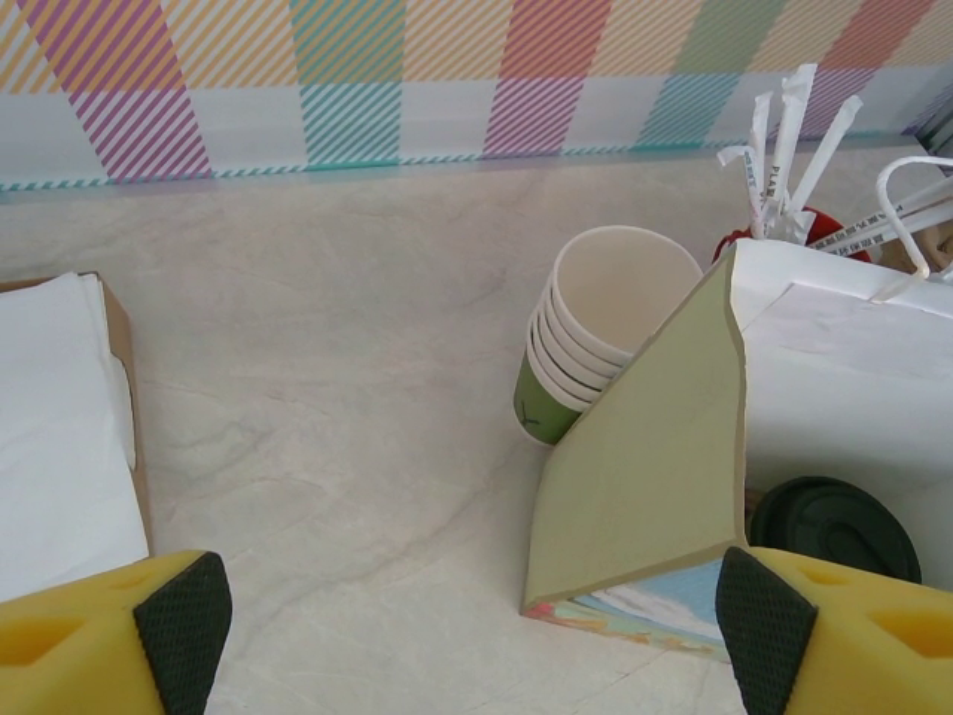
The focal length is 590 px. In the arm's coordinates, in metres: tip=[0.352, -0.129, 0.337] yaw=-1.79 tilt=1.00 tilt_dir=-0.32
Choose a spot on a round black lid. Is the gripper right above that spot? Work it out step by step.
Round black lid: pixel (830, 523)
Going straight down, the gripper lands at: (387, 673)
Gap right in the image ≈ 0.230 m
Gap up in the image ≈ 0.068 m
Image right, in the arm's axes = (cos(yaw), sin(yaw)) = (cos(-1.79), sin(-1.79)) = (-0.217, -0.976)
Image up, in the arm's axes = (-sin(yaw), cos(yaw)) = (0.976, -0.217)
Move = gap right × image right + gap up × image up = 0.230 × (-0.217, -0.976) + 0.068 × (0.976, -0.217) = (0.016, -0.239) m
New position = tip + move = (0.352, -0.129) + (0.016, -0.239) = (0.368, -0.368) m
Distance to move = √(0.016² + (-0.239)²) = 0.240 m
Lined up (within 0.02 m)? 0.240 ≥ 0.02, so no
